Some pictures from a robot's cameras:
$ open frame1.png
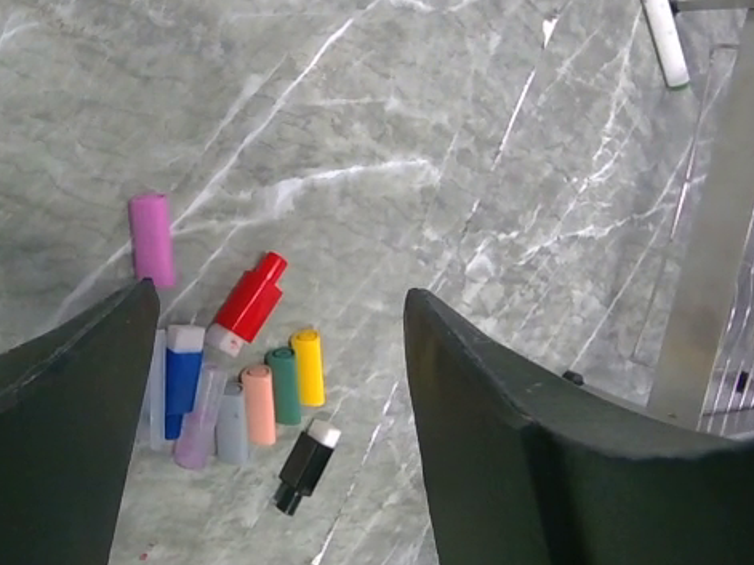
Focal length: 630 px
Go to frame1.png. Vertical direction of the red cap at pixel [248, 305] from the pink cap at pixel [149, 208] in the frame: down
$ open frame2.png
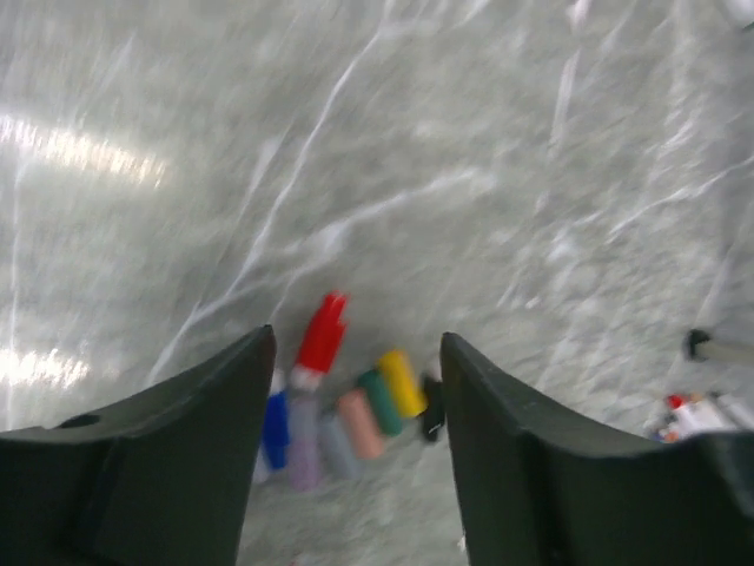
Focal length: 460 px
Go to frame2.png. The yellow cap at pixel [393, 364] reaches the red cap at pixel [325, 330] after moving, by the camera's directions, 1.1 in left, 0.7 in up and 0.8 in back.
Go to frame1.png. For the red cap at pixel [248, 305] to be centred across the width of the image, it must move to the right.
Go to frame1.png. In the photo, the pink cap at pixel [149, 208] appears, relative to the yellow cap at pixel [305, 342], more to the left.
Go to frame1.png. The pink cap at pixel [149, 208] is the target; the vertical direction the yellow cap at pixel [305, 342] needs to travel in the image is up.
